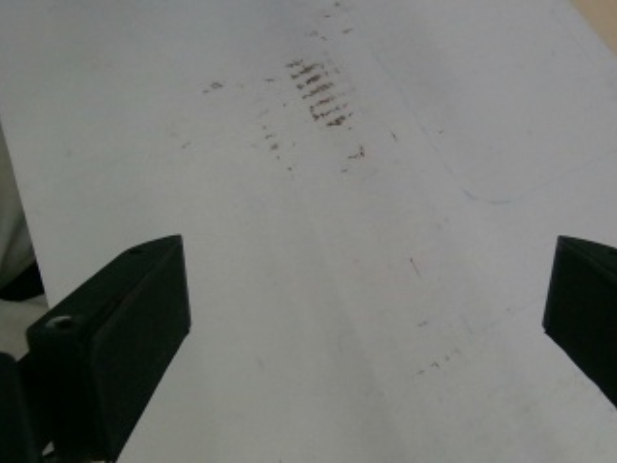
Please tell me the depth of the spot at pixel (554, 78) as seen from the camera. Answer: Close to 35.5 centimetres.
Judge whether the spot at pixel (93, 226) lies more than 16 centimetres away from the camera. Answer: Yep.
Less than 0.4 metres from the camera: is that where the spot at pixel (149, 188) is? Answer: Yep.
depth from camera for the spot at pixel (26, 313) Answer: It's 42.1 centimetres away.
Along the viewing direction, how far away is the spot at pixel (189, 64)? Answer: The depth is 35.2 centimetres.
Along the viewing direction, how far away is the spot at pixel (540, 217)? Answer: The camera is 31.1 centimetres from the spot at pixel (540, 217).
